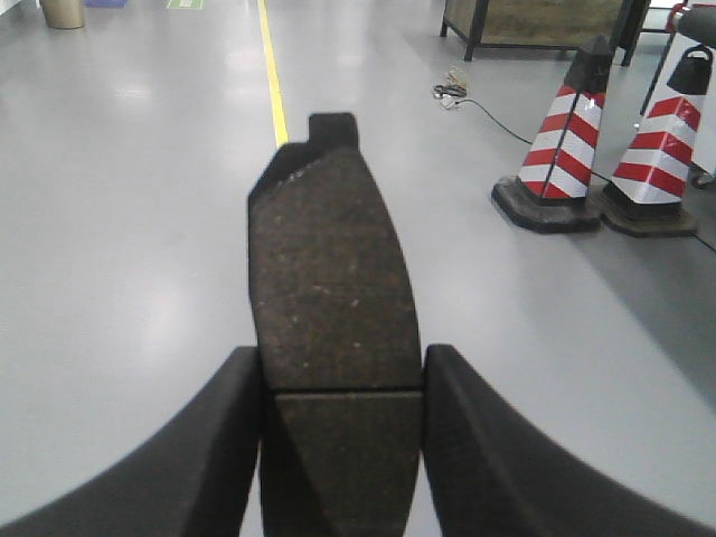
How far into the scene is point 31,173, counting from the camera?
A) 1.26m
B) 3.41m
C) 5.63m
D) 2.07m

D

Depth ordering question: point 464,69 in front of point 690,91 relative to the camera?
A) No
B) Yes

A

Please give distance of point 648,307 from point 690,91.
A) 1.25m
B) 0.79m

B

So how far away from us is point 648,307 in this picture?
A) 5.55m
B) 1.74m
C) 3.10m
D) 9.91m

B

